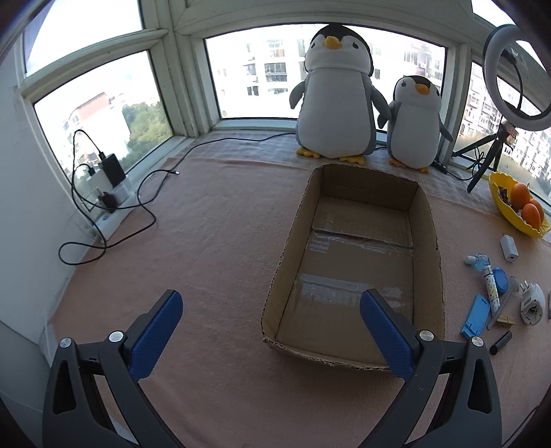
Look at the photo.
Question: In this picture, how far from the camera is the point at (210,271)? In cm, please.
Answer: roughly 27.3cm

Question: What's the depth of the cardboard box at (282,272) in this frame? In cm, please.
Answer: roughly 20.6cm

